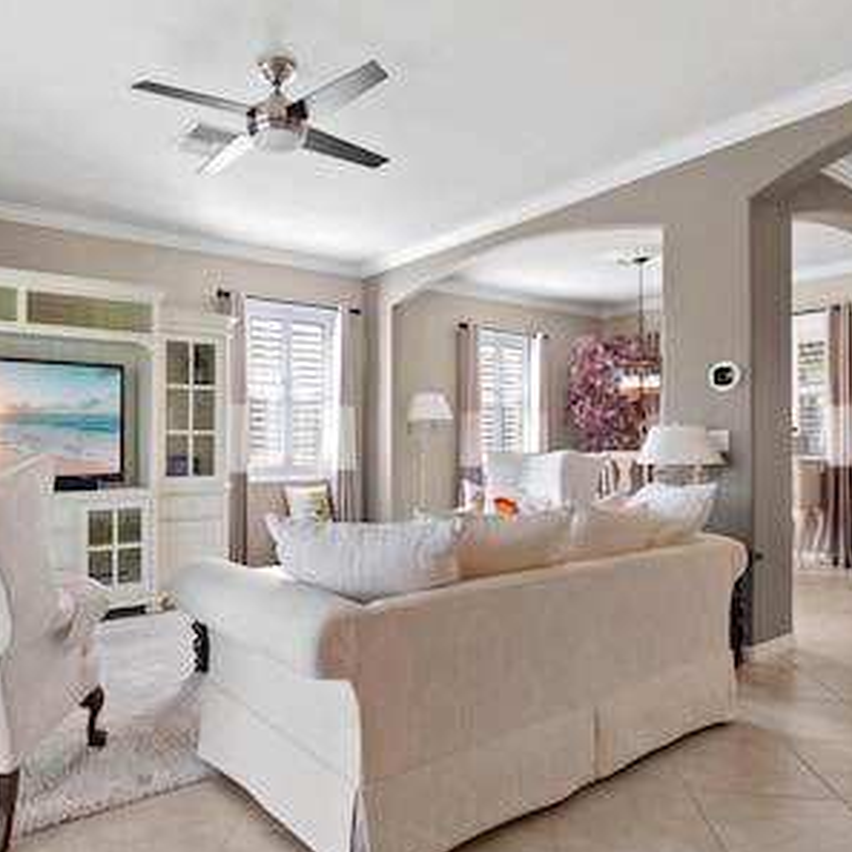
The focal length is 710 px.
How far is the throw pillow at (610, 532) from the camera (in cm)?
241.5
